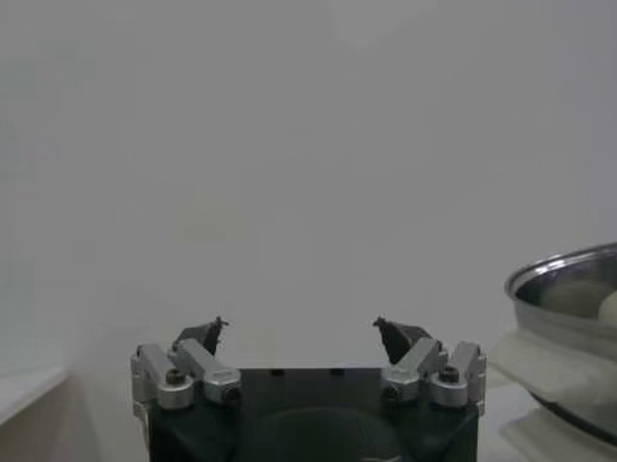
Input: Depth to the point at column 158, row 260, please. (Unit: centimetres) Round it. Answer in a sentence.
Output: From the lens, the point at column 158, row 260 is about 62 cm away.
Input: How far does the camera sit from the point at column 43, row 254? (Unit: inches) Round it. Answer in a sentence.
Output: Along the camera's viewing axis, the point at column 43, row 254 is 24 in out.
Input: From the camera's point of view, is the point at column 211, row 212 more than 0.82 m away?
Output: No.
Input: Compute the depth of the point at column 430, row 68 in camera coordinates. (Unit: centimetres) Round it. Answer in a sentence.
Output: The camera sees the point at column 430, row 68 at a depth of 59 cm.
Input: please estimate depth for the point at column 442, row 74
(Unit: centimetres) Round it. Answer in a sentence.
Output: The point at column 442, row 74 is at a depth of 59 cm.
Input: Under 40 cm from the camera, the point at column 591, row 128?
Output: No.
